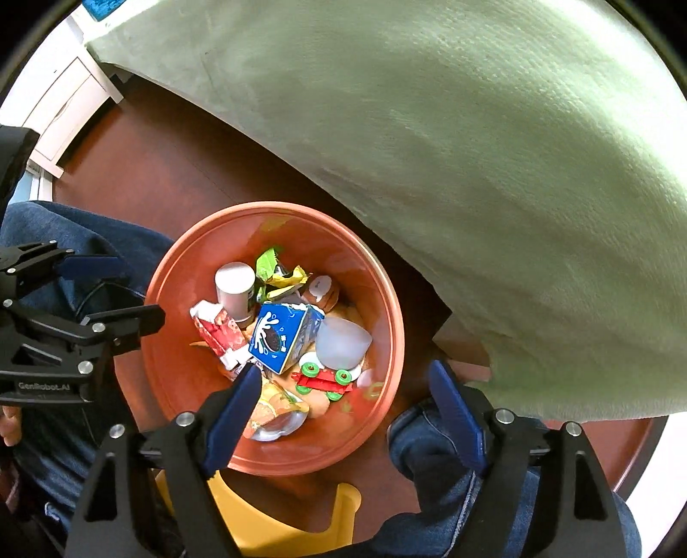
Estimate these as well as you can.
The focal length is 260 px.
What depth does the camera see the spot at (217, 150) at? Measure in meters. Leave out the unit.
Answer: 0.551
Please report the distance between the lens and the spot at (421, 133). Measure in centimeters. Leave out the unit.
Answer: 9.7
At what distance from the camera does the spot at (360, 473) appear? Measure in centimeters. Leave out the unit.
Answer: 43.8
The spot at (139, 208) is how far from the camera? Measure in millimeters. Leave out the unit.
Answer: 549
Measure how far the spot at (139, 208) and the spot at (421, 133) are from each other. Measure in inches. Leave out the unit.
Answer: 31.0
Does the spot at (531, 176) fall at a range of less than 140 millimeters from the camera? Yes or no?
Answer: yes
